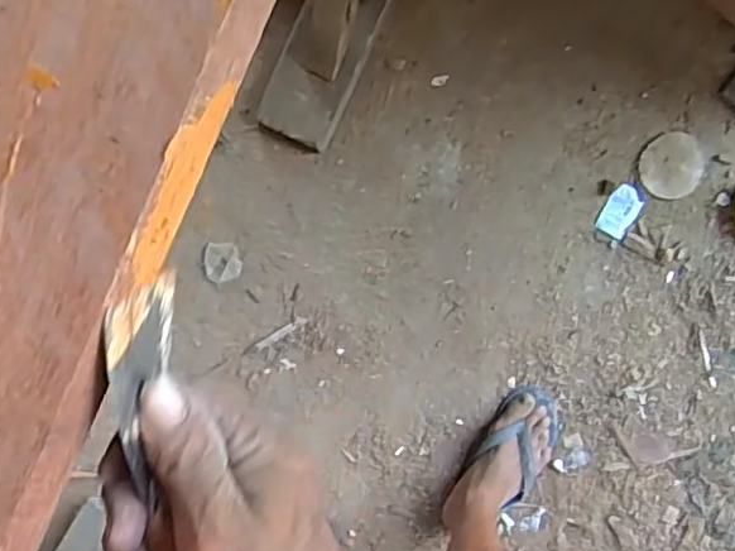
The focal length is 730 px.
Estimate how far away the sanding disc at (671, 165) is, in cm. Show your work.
Edge pixels: (636, 165), (706, 165)
True size ~ 10.2 cm
Size in pixels = 706 - 636 = 70 px
Distance = focal length * true size / size in pixels = 730 * 10.2 / 70 = 106.4 cm
